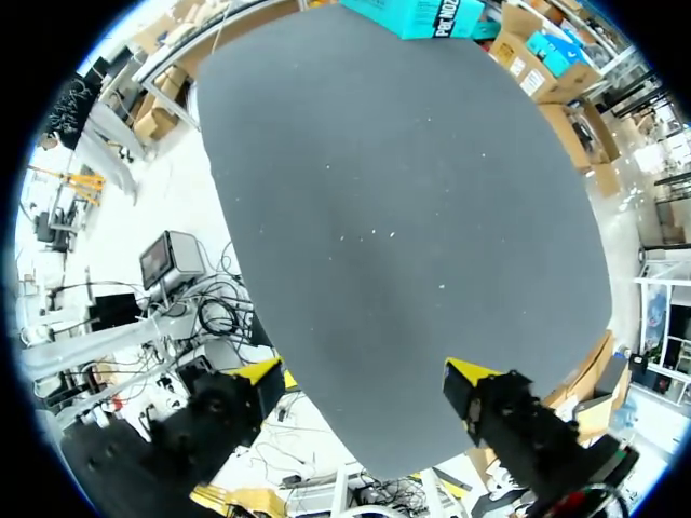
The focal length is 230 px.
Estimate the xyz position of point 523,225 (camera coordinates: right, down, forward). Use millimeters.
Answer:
(262, -82, 292)

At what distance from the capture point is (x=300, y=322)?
297 millimetres

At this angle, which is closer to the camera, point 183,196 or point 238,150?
point 238,150

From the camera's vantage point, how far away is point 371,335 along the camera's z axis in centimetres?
29.6

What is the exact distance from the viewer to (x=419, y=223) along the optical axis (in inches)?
11.54

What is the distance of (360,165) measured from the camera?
0.293 m

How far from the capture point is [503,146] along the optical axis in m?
0.290

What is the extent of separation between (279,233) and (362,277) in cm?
13.0

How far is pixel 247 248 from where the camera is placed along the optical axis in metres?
0.298

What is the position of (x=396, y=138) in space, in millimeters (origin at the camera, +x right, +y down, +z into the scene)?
(53, -205, 292)

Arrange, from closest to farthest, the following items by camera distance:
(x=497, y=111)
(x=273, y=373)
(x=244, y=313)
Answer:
(x=273, y=373) < (x=497, y=111) < (x=244, y=313)

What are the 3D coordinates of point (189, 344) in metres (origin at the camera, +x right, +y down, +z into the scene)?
(-0.892, 0.359, 0.889)

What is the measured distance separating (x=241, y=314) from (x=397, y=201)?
928 millimetres

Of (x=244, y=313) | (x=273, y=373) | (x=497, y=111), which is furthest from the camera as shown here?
(x=244, y=313)

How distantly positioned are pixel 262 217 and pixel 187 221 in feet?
3.474

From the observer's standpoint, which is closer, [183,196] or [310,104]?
[310,104]

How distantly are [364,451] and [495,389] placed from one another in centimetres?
35.6

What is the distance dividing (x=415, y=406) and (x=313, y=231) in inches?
11.66

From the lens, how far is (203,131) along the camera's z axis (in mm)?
295

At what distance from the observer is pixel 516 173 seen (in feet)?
0.952

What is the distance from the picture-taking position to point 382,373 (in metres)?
0.297

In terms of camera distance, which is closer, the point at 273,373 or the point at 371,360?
the point at 273,373

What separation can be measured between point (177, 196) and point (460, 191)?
4.696ft
